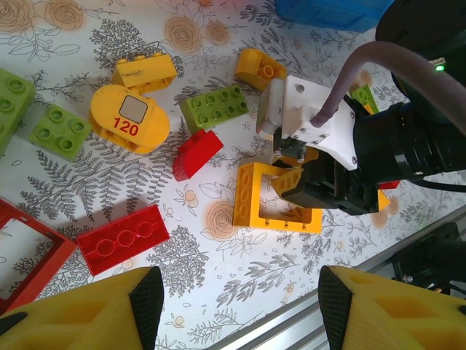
[request] If the red studded plastic brick seen at (107, 246) were in the middle of the frame, which direction, left or right, would the camera turn to put the lime green lego seen at (204, 111) there instead?
[reply] Right.
[request] In a left-right flipped copy of this picture, which side would the lime green lego seen at (204, 111) be on relative to the red studded plastic brick seen at (107, 246), right or left?
[reply] Left.
[request] In pixel coordinates where y counts downward from the top row, which of the red studded plastic brick seen at (107, 246) or the lime green lego seen at (204, 111) has the smaller y value?
[reply] The lime green lego.
